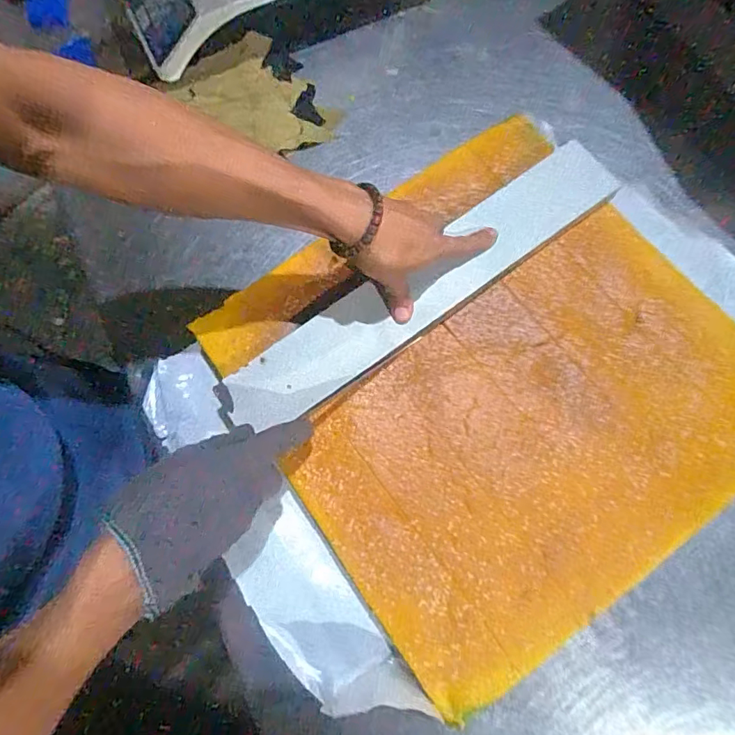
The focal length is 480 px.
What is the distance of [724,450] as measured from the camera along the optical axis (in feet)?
1.40

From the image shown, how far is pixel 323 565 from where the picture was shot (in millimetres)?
452

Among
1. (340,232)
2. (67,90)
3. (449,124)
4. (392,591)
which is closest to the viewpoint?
(67,90)

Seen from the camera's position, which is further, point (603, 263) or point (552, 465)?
point (603, 263)

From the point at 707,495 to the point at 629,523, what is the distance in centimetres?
7.3

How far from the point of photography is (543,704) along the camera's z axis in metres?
0.42

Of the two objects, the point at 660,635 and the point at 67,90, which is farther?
the point at 660,635

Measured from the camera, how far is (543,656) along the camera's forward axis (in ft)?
1.29

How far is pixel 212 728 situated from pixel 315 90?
2.139 ft

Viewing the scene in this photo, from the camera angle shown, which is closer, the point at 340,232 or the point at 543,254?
the point at 340,232

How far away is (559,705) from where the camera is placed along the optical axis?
1.360 ft

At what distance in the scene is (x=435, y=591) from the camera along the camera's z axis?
41.0cm

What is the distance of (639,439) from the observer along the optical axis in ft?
1.42

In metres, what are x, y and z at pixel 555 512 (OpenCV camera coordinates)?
(0.165, 0.127, 0.420)

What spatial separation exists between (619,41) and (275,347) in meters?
0.49

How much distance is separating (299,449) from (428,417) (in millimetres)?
124

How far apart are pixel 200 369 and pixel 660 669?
510 millimetres

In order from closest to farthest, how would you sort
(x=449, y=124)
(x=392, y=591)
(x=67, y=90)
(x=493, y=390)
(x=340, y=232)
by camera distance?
(x=67, y=90) < (x=340, y=232) < (x=392, y=591) < (x=493, y=390) < (x=449, y=124)

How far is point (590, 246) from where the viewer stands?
48.0 cm

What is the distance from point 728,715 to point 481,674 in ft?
0.69

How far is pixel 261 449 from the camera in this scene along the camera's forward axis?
487 millimetres

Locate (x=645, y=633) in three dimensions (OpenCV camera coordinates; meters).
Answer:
(0.247, 0.236, 0.426)

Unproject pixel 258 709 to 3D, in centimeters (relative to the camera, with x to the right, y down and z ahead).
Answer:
(-9.1, 28.7, 40.7)
